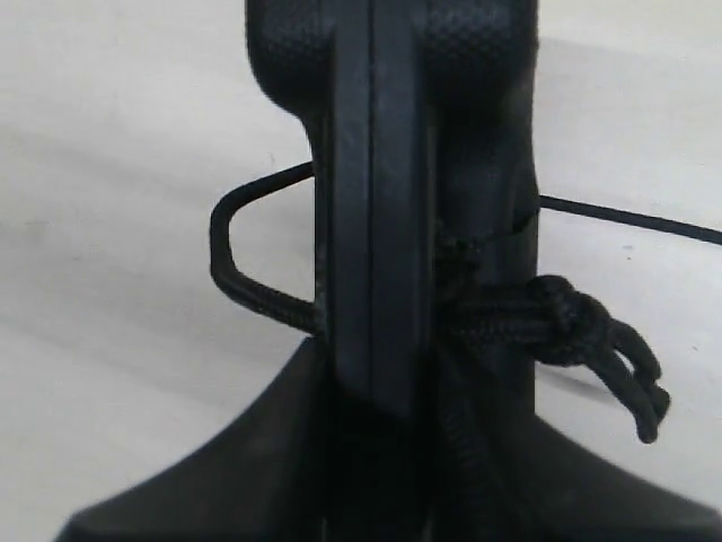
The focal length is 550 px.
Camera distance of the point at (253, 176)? approx. 33.5 cm
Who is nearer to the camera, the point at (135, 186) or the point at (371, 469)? the point at (371, 469)
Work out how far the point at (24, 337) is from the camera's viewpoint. approx. 37.3 cm
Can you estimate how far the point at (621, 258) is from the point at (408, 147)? approx. 23.2 cm
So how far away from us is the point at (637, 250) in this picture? approx. 29.1 cm
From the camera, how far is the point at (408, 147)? approx. 10.1 cm
